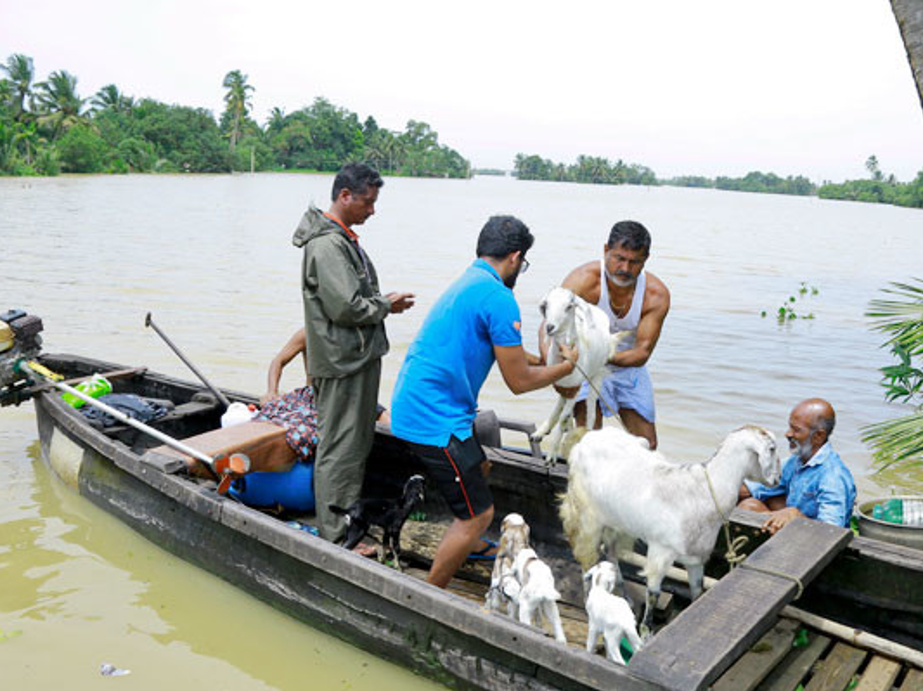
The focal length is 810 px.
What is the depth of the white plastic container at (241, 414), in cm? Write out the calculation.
Edge pixels: (220, 418), (257, 409)
Physical size ~ 28.8 cm
Apparent size = sqrt((257 - 220)**2 + (418 - 409)**2) = 38 px
Depth = focal length * physical size / apparent size = 810 * 28.8 / 38 = 613.9 cm
